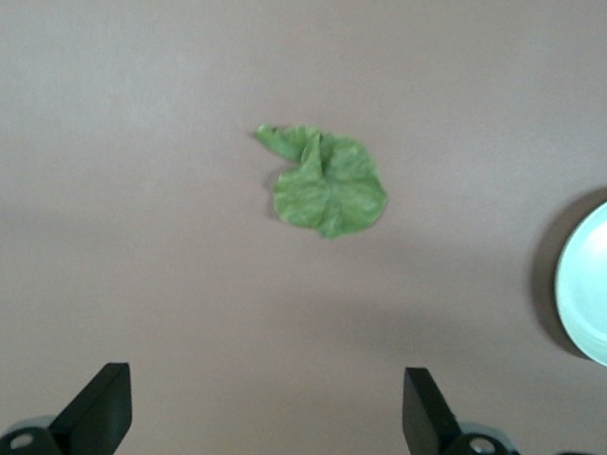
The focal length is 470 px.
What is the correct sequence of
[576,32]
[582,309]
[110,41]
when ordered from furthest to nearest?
1. [582,309]
2. [576,32]
3. [110,41]

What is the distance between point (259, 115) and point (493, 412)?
41.8cm

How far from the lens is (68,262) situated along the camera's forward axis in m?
0.470

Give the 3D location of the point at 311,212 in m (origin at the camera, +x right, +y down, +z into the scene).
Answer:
(0.008, -0.015, 0.458)

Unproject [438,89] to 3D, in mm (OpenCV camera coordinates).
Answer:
(137, -140, 468)

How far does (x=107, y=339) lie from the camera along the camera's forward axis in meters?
0.485

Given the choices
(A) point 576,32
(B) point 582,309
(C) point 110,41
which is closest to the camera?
(C) point 110,41

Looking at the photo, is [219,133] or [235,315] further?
[235,315]

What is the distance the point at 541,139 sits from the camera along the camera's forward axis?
0.483 meters

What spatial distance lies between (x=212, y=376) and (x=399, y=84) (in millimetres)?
362

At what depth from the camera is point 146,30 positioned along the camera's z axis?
43.9cm

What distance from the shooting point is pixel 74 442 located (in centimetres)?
11.6

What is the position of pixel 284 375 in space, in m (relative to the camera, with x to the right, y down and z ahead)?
(-0.021, 0.159, 0.505)

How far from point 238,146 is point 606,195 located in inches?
15.53

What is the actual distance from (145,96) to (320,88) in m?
0.173

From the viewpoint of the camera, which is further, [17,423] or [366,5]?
[17,423]

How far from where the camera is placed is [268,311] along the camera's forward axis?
19.39 inches

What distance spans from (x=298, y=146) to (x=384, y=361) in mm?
249

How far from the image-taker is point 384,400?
51.7cm

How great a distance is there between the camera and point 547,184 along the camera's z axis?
0.492 metres

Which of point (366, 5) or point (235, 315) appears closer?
point (366, 5)

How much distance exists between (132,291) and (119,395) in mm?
356

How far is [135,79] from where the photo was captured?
44.6 cm
